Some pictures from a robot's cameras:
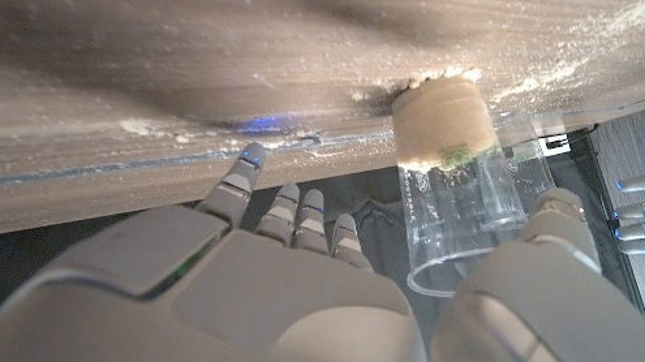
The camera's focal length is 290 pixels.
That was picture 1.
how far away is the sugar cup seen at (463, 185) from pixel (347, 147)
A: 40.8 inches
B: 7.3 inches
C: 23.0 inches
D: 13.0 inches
B
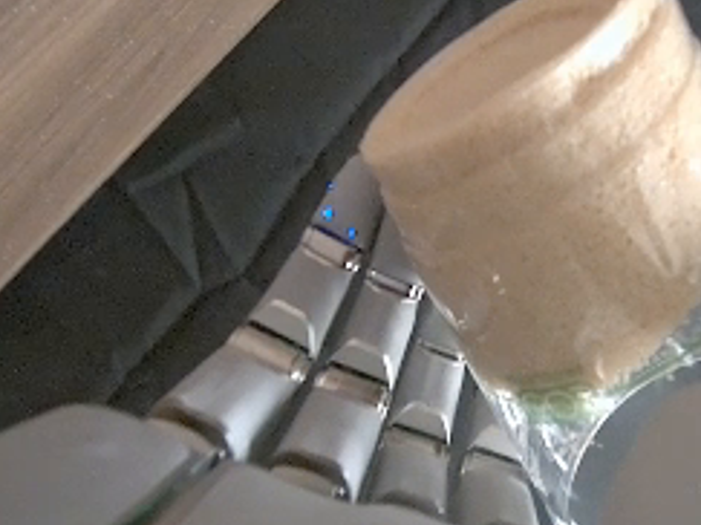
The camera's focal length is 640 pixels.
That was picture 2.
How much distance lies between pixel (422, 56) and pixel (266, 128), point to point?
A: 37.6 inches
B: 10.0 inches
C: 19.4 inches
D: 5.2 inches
D
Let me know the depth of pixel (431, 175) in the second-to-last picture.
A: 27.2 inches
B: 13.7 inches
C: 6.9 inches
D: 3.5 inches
C
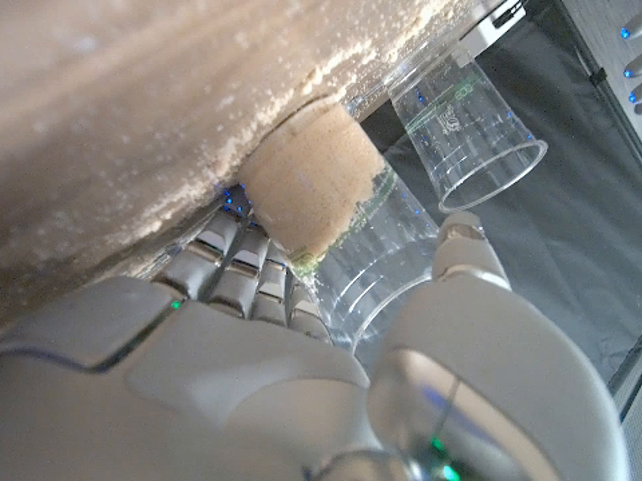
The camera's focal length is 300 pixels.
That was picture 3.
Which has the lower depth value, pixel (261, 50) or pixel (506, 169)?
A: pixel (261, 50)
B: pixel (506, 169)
A
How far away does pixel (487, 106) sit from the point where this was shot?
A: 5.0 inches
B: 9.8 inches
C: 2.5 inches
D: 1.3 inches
B
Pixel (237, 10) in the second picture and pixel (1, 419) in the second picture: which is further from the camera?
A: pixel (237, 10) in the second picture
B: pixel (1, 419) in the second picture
B
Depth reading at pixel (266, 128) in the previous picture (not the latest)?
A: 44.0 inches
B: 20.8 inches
B
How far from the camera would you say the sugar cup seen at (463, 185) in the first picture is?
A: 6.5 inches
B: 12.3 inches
A
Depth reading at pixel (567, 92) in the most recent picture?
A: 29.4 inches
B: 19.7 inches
A
